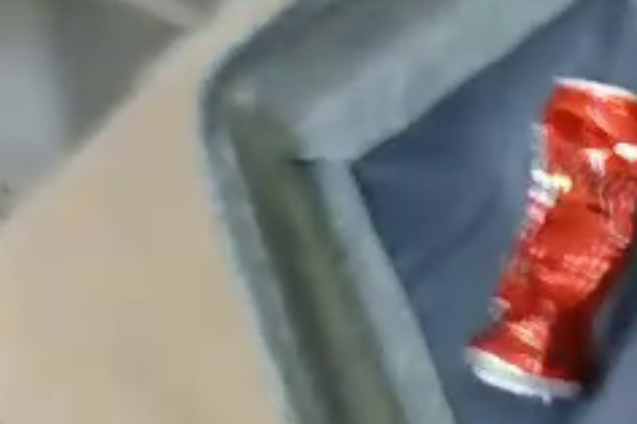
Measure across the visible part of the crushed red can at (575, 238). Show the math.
Actual span ~ 12.2 cm
Endpoints: (523, 396), (625, 91)
Apparent span = sqrt((625 - 523)**2 + (396 - 91)**2) = 322 px
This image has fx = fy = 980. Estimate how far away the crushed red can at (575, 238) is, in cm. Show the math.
Distance from the camera = focal length * actual span / apparent span = 980 * 12.2 / 322 = 37.1 cm
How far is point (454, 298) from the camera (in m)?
0.437
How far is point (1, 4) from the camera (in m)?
1.971
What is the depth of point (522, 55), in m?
0.435
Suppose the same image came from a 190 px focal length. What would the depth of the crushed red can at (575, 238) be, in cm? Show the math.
Distance from the camera = focal length * actual span / apparent span = 190 * 12.2 / 322 = 7.2 cm
